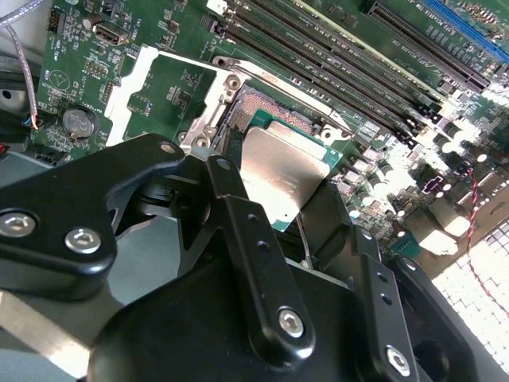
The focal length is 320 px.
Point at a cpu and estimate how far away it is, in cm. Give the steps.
Pixel: (282, 163)
Endpoints: (243, 141), (311, 194)
Span in pixels = √((311 - 243)² + (194 - 141)²) = 86 px
Real span ≈ 4.2 cm
Depth = focal length · real span / span in pixels = 320 · 4.2 / 86 = 15.6 cm
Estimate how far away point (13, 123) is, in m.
0.224
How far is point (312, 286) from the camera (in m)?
0.085
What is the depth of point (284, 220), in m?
0.162
